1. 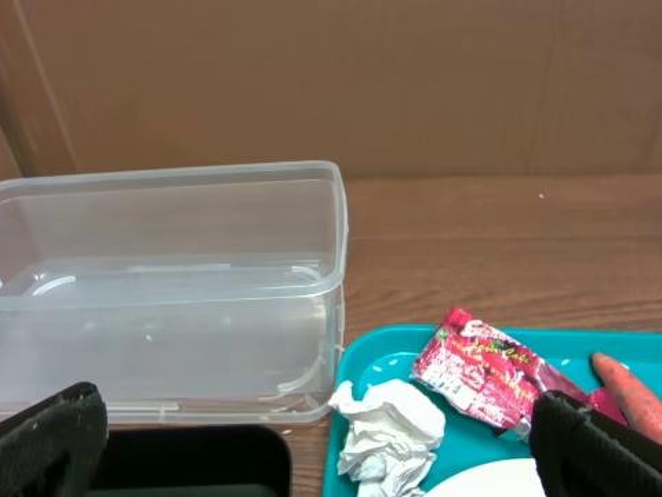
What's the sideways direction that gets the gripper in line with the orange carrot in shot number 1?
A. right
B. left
A. right
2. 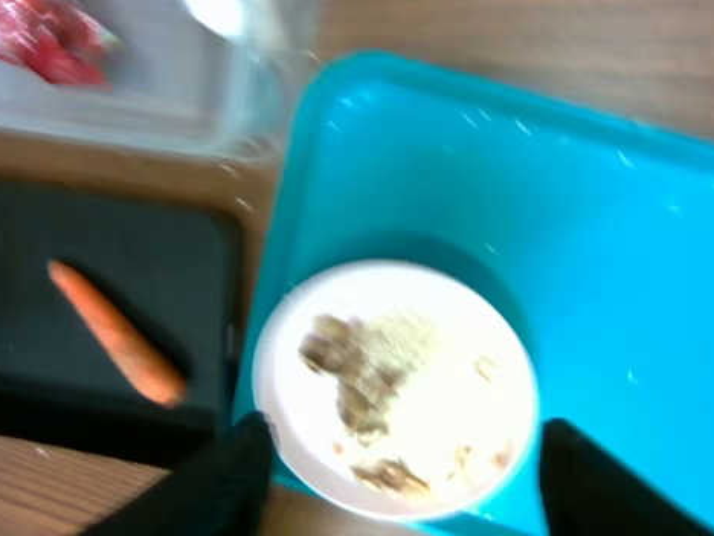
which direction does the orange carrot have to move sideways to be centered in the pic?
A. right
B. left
A. right
